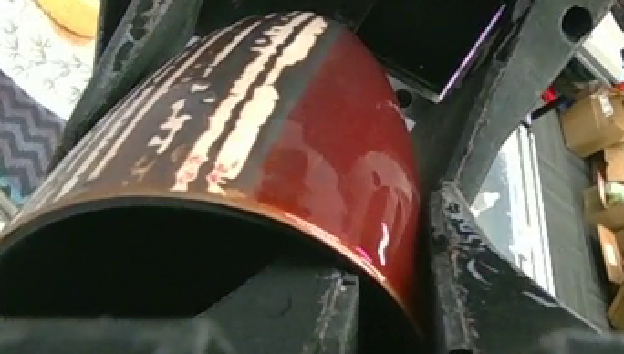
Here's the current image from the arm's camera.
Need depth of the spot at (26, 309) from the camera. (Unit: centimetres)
12 centimetres.
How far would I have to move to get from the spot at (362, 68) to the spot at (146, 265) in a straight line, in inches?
2 inches.
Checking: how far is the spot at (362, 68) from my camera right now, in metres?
0.14 metres.
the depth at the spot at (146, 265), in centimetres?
14 centimetres.
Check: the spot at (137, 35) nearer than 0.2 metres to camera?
Yes.
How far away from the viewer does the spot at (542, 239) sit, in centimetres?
106 centimetres.
